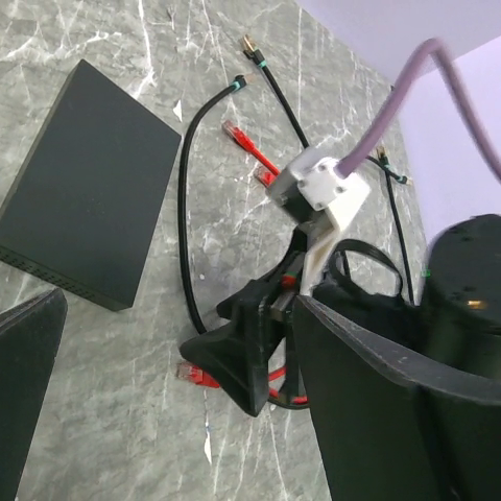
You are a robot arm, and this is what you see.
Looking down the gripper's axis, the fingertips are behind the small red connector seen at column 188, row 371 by 5.3 cm.
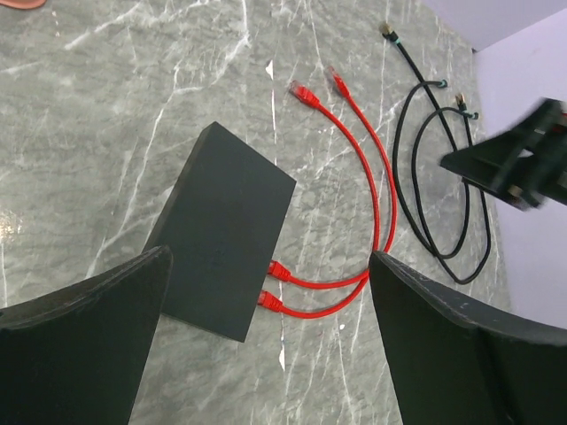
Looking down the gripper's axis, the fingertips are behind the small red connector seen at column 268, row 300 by 5.8 cm.
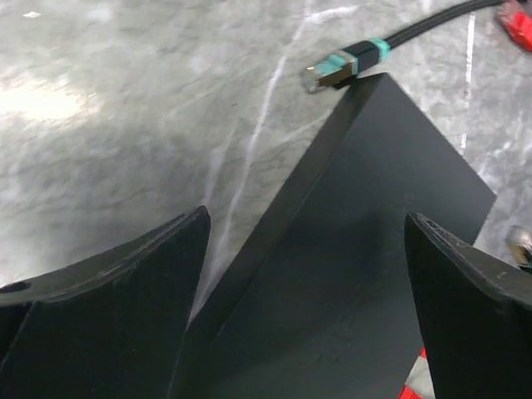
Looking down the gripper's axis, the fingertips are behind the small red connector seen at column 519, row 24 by 14.4 cm.
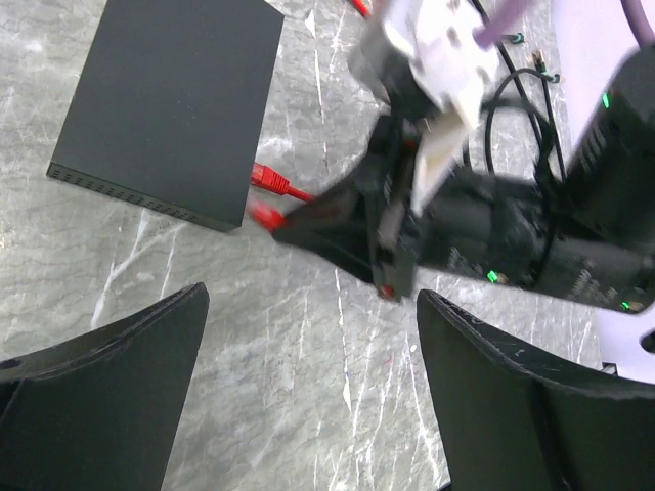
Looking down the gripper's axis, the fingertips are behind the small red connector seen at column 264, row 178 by 12.2 cm.
